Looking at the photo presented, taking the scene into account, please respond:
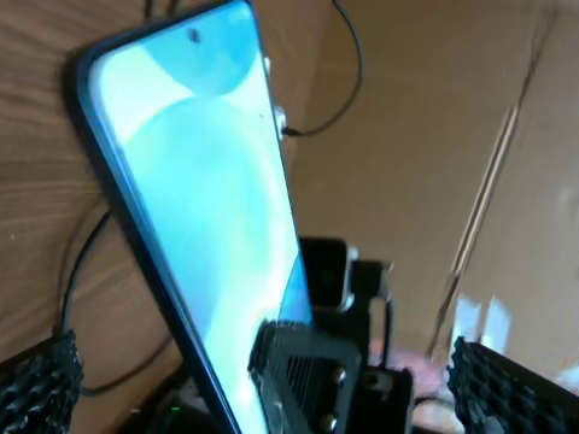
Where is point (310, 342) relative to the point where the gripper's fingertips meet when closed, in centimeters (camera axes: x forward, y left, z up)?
(6.5, -1.4, -1.7)

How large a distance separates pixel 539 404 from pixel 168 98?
0.299 ft

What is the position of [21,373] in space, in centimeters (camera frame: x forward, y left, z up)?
(7.1, 5.1, -3.0)

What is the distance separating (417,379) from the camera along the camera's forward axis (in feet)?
3.23

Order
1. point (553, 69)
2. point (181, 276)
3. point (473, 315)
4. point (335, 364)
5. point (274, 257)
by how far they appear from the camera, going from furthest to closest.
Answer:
point (473, 315) → point (553, 69) → point (335, 364) → point (274, 257) → point (181, 276)

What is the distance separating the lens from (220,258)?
0.11 metres

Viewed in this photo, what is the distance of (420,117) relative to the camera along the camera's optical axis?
894 millimetres

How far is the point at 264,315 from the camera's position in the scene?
137 mm

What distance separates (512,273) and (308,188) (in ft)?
1.64

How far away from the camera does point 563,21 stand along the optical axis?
815mm

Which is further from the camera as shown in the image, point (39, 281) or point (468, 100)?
point (468, 100)

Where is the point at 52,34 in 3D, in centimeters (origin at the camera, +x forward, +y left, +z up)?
(20.2, 12.7, 9.8)

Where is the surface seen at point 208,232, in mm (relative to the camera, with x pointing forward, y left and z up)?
(102, 22, -4)

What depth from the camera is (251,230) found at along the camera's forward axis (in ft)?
0.41

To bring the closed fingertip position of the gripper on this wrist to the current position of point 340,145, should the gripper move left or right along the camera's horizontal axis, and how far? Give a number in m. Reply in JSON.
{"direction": "right", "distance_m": 0.125}

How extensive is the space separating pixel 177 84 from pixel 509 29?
96.4 centimetres

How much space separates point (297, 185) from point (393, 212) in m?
0.24

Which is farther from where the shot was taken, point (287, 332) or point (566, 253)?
point (566, 253)

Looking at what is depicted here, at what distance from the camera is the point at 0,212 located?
201 millimetres

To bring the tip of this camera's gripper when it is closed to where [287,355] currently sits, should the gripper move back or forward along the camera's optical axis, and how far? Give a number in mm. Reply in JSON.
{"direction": "forward", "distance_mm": 49}

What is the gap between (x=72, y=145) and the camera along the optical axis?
0.24 metres

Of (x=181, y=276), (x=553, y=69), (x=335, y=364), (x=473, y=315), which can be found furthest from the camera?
(x=473, y=315)

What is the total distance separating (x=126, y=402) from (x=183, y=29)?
1.426ft

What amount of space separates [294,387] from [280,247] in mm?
54

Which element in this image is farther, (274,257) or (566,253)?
(566,253)

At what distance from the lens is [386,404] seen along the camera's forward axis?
0.637 feet

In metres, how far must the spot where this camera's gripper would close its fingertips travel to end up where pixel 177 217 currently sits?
0.04
